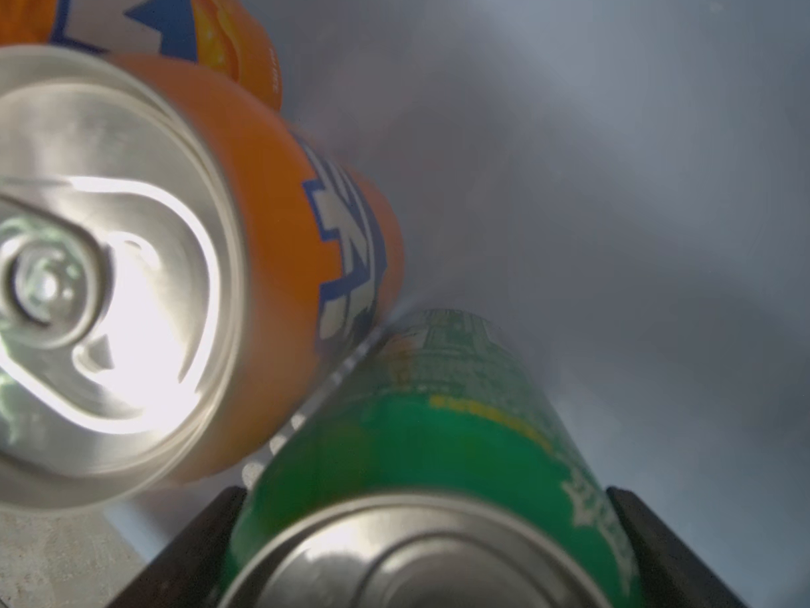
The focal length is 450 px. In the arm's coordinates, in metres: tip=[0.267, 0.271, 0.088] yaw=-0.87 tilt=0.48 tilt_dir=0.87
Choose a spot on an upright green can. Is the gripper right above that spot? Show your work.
Upright green can: pixel (427, 432)
Where the gripper would land: (444, 399)
Error right in the image ≈ 0.002 m
Error up in the image ≈ 0.027 m (as if seen from straight overhead; perspective puts the point's pixel below the landing spot)
Image right, in the arm's axes = (cos(yaw), sin(yaw)) = (cos(-0.87), sin(-0.87)) = (0.645, -0.764)
Image up, in the arm's axes = (-sin(yaw), cos(yaw)) = (0.764, 0.645)
Move = error right × image right + error up × image up = 0.002 × (0.645, -0.764) + 0.027 × (0.764, 0.645) = (0.022, 0.016) m
Goal = tip + move = (0.267, 0.271) + (0.022, 0.016) = (0.289, 0.287) m
Distance to move = √(0.022² + 0.016²) = 0.027 m
Lined up (within 0.02 m)? 0.027 ≥ 0.02, so no
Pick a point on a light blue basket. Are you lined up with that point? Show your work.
Light blue basket: pixel (737, 142)
Where the gripper would land: (444, 399)
Error right in the image ≈ 0.100 m
Error up in the image ≈ 0.087 m
Image right, in the arm's axes = (cos(yaw), sin(yaw)) = (cos(-0.87), sin(-0.87)) = (0.645, -0.764)
Image up, in the arm's axes = (-sin(yaw), cos(yaw)) = (0.764, 0.645)
Move = error right × image right + error up × image up = 0.100 × (0.645, -0.764) + 0.087 × (0.764, 0.645) = (0.131, -0.020) m
Goal = tip + move = (0.267, 0.271) + (0.131, -0.020) = (0.398, 0.251) m
Distance to move = √(0.131² + (-0.020)²) = 0.133 m
Lined up (within 0.02 m)? 0.133 ≥ 0.02, so no
